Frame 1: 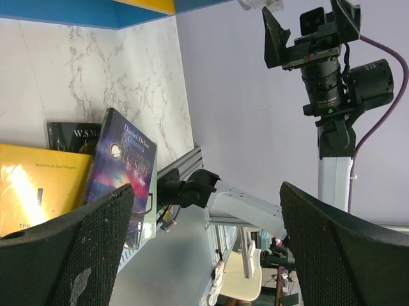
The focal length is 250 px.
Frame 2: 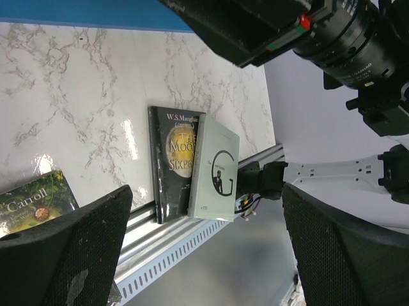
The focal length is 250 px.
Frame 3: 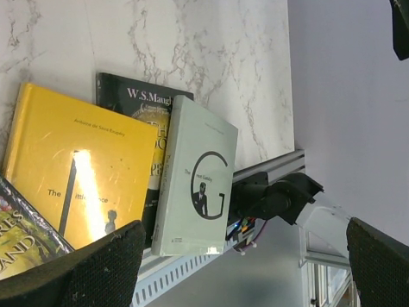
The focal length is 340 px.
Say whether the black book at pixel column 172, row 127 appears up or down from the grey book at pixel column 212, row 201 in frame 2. up
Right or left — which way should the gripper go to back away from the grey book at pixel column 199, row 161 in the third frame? right
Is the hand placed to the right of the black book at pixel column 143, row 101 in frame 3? Yes.
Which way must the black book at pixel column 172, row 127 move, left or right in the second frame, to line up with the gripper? right
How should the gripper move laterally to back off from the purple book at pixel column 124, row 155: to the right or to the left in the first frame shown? right
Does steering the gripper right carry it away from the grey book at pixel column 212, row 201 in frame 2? No.
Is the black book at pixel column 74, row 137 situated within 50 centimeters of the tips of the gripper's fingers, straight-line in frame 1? Yes.
